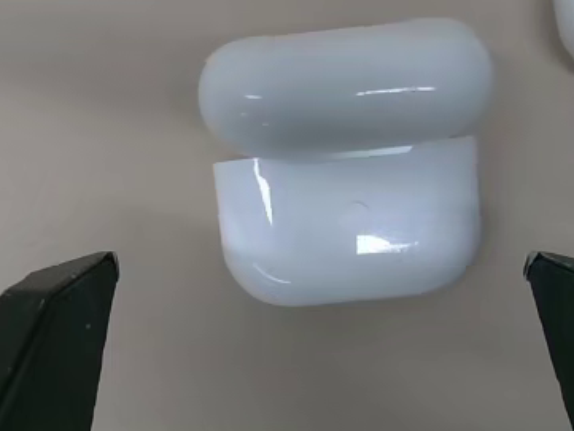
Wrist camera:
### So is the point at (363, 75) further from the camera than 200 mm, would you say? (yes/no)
no

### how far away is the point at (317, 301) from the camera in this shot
I'd say 11.3 cm.

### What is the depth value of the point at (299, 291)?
Somewhere near 11.1 cm.

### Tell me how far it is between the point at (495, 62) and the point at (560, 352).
Around 5.7 cm.

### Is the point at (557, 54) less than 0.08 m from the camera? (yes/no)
no

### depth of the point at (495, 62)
12.1 cm or so.

